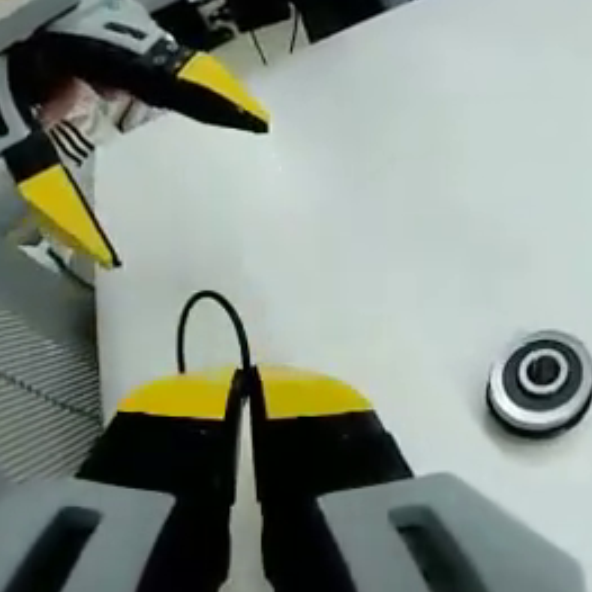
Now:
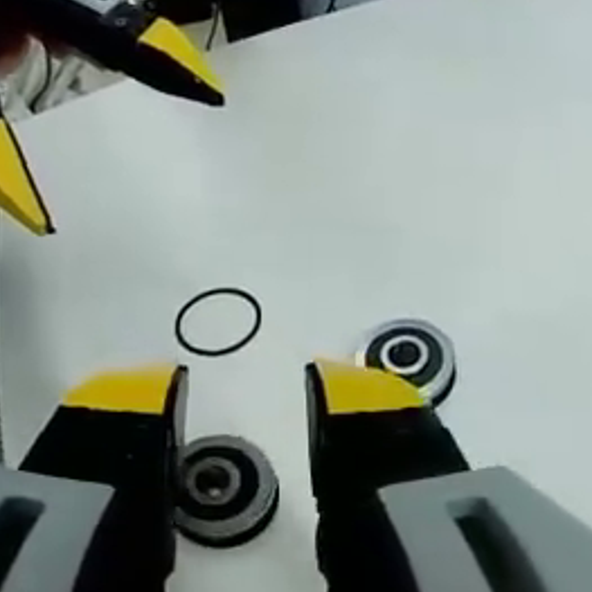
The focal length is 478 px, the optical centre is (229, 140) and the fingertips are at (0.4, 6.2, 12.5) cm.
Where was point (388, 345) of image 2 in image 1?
[526, 361]
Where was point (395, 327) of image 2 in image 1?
[532, 340]
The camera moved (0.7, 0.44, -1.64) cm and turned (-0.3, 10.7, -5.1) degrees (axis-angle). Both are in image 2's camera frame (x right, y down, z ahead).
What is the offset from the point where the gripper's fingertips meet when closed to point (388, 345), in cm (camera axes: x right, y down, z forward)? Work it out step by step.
In image 1: (526, 361)
Lens distortion: too large to triangulate
Depth ≈ 16.9 cm
Right of the camera ≈ 6.3 cm
Down from the camera ≈ 8.1 cm
From the fingertips = (right, down, depth) - fingertips = (6.3, 8.1, 16.9) - (0.4, 6.2, 12.5) = (5.9, 1.9, 4.4) cm
If I closed now, would that point be between the fingertips? no
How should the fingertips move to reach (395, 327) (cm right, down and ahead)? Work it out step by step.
In image 1: (532, 340)
Lens distortion: too large to triangulate
Depth ≈ 17.8 cm
Right of the camera ≈ 6.8 cm
Down from the camera ≈ 7.7 cm
From the fingertips = (right, down, depth) - fingertips = (6.8, 7.7, 17.8) - (0.4, 6.2, 12.5) = (6.4, 1.5, 5.3) cm
If I closed now, would that point be between the fingertips? no
